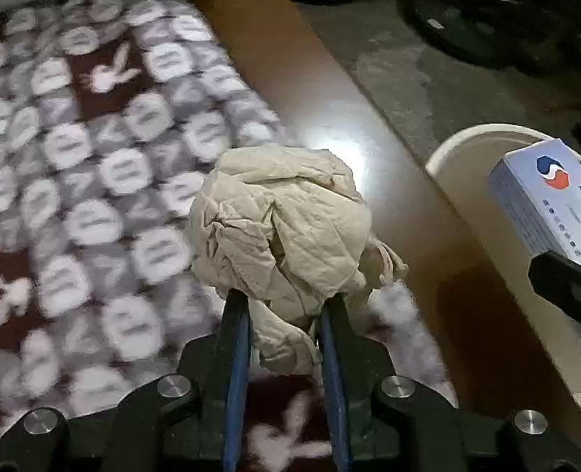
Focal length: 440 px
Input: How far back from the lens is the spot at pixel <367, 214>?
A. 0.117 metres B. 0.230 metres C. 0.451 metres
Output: A.
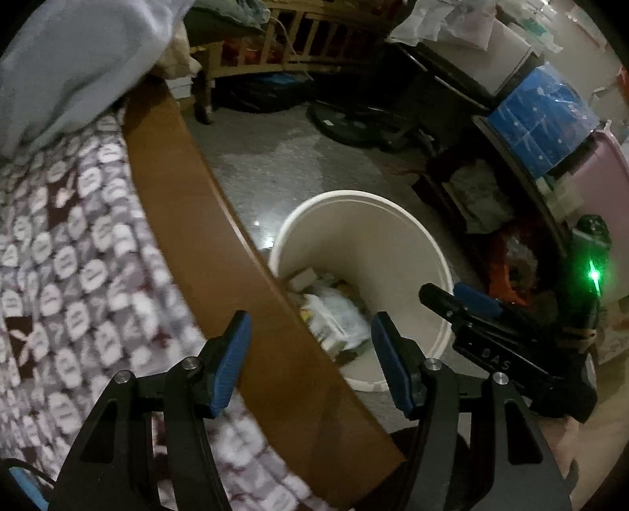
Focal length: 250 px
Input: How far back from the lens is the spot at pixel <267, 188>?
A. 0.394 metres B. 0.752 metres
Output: B.
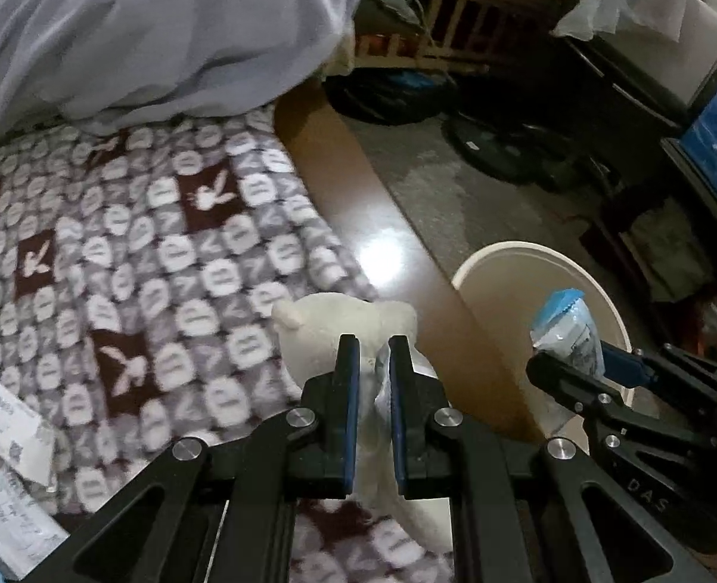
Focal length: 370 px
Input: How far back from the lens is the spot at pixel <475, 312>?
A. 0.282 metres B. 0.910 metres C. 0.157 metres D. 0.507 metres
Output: D.
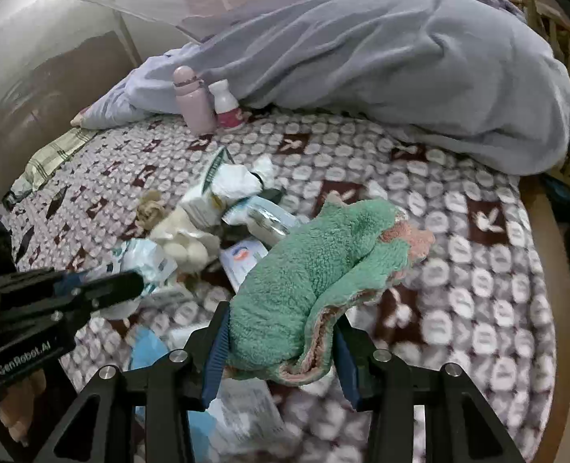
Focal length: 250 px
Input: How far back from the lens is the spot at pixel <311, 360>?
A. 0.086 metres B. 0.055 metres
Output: A.
